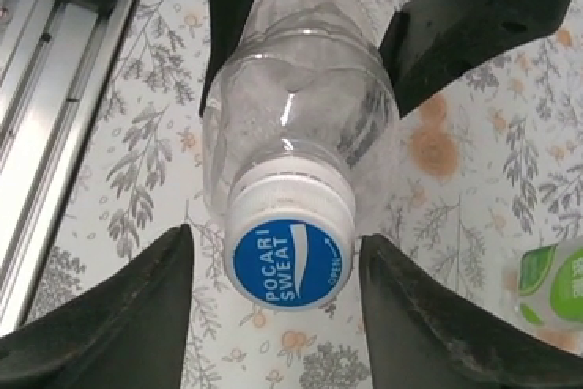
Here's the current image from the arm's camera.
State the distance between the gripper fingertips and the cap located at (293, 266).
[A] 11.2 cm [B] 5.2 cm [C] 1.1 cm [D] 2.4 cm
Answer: [C]
